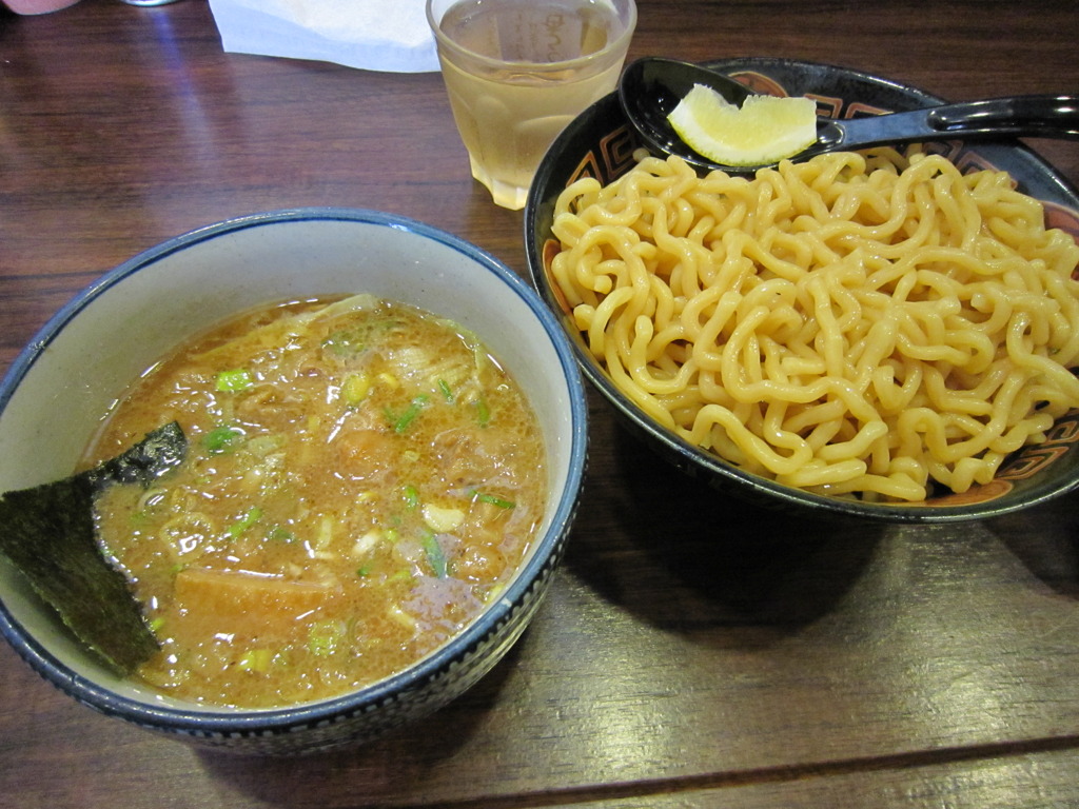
**Of pixel (882, 639) and the lemon wedge, is the latter farther from the camera? Write 1 for yes and 0 for no.**
1

**How far from the camera would you say the brown broth is, in centimetres? Round it. Digits only.**
23

**camera to pixel (828, 306) distance pls
Report lengths in centimetres. Round it. Digits only.**
26

**what's the real distance pixel (882, 639) to the lemon wedge at (745, 126)
Report lengths in centimetres. Round it. Digits only.**
17

**Is pixel (280, 42) or pixel (793, 212) the nearer one?**
pixel (793, 212)

**Pixel (828, 306) from the brown broth at (319, 499), distance, in centimetres? Round it. Digits only.**
15

**If you measured straight from pixel (280, 42) to pixel (793, 212) with a ruler, what would you get, in centimetres? Round it. Digits only.**
25

